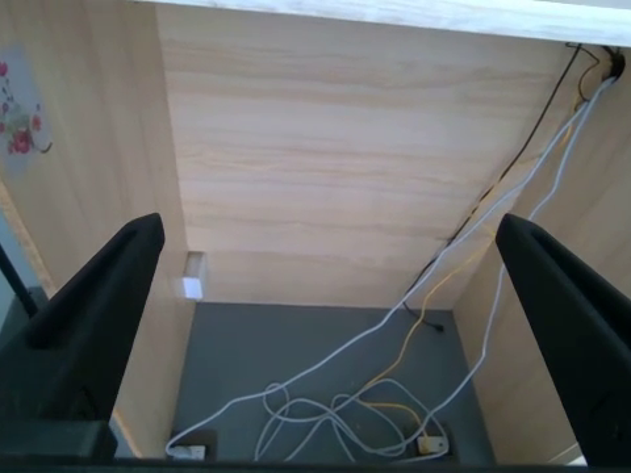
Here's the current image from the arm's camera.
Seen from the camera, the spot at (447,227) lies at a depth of 1042 mm.
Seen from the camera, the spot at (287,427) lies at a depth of 1009 mm.
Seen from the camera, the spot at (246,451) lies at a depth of 971 mm.
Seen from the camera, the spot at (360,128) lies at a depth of 838 mm.
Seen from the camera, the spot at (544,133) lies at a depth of 859 mm.
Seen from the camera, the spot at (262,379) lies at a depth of 1071 mm.
